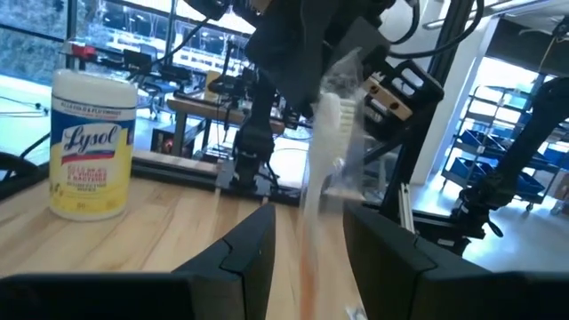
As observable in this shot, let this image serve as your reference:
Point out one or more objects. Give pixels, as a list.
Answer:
- brush (322, 169)

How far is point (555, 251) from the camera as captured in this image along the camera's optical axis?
3229mm

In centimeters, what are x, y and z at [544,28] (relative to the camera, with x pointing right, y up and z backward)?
(373.7, 194.8, -412.6)

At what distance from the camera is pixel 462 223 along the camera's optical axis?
73.8 centimetres

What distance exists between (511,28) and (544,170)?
2131 mm

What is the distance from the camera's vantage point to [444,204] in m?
3.547

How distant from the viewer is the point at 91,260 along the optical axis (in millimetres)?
359

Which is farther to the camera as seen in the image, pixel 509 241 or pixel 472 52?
pixel 472 52

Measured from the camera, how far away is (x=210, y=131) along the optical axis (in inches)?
115.22

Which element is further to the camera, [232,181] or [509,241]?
[509,241]

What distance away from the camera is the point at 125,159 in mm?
441

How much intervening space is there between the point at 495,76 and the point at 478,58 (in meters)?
0.562

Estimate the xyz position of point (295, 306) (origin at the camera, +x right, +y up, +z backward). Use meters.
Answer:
(0.012, -0.185, -0.369)

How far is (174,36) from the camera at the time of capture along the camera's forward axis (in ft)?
13.464

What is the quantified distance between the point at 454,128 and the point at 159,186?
4.495 metres

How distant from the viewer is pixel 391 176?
688mm

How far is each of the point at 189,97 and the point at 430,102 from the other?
1978 millimetres

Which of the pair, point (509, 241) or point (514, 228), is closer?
point (509, 241)
